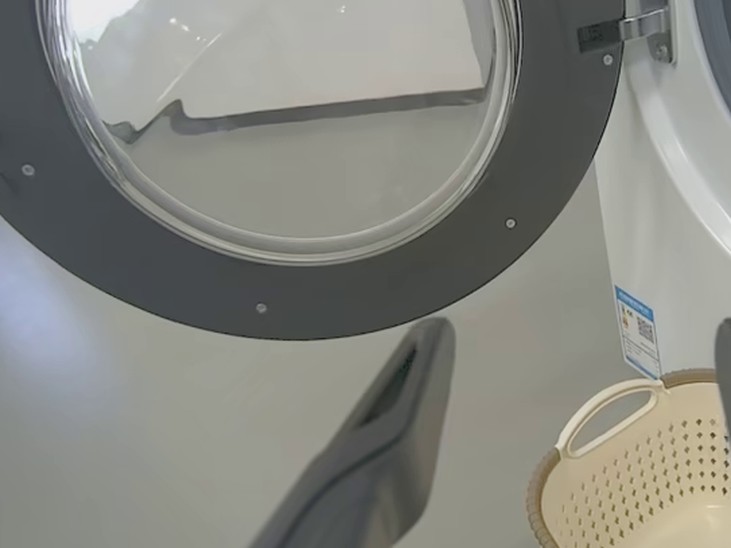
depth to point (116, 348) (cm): 112.4
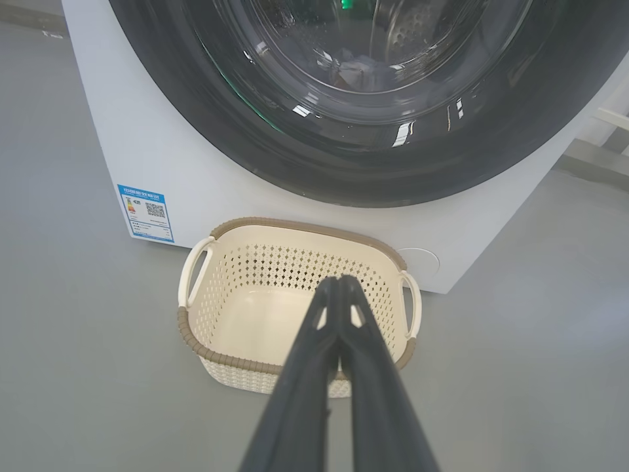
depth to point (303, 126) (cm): 36.4
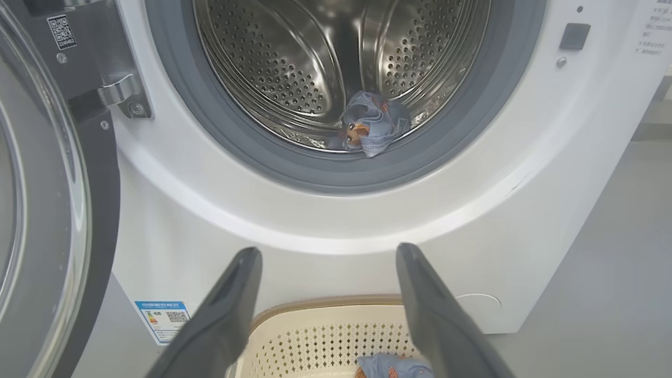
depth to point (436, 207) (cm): 40.1
